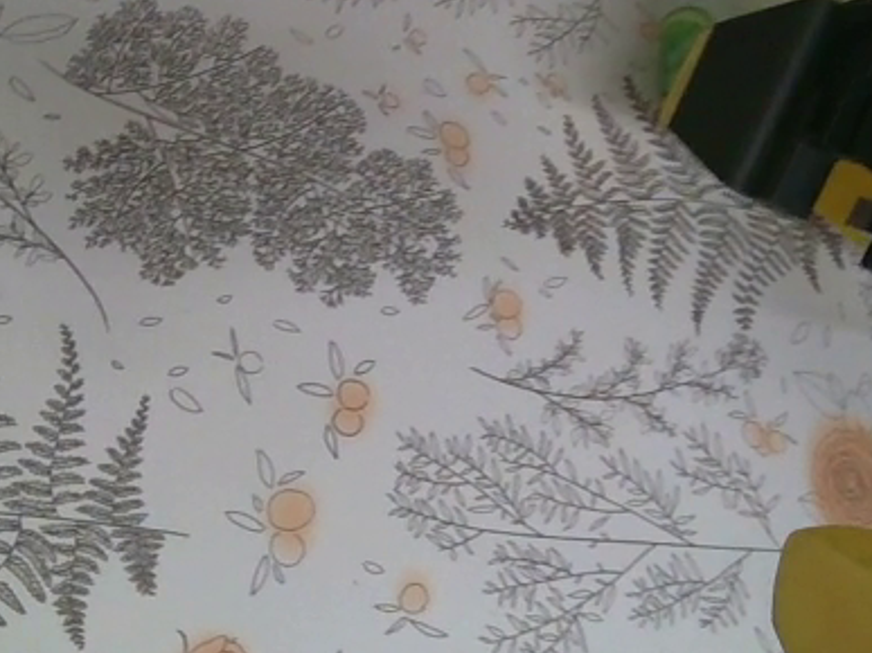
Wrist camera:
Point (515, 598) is 0 mm above the table.
